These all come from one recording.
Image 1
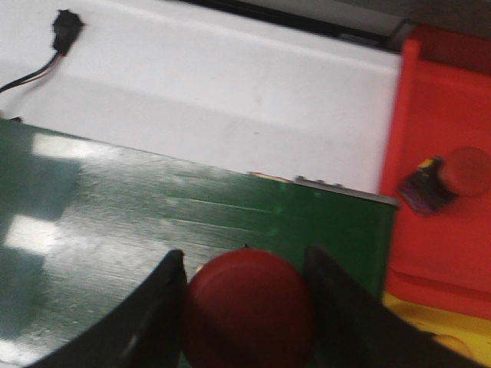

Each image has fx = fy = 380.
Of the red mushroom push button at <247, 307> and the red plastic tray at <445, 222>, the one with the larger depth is the red plastic tray.
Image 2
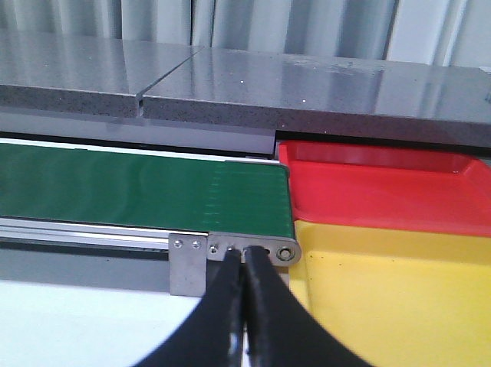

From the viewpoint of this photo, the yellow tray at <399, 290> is 368 mm away.
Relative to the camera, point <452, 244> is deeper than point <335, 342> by 342 mm.
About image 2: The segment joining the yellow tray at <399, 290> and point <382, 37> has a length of 972 mm.
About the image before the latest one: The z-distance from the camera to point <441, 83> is 368 mm.
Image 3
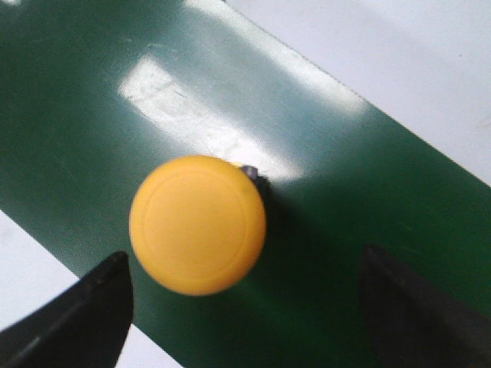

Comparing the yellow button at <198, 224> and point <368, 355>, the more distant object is point <368, 355>.
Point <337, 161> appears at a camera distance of 172 mm.
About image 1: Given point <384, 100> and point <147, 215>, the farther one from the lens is point <384, 100>.
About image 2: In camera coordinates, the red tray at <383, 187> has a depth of 566 mm.
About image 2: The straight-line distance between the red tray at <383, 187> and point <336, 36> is 753 mm.
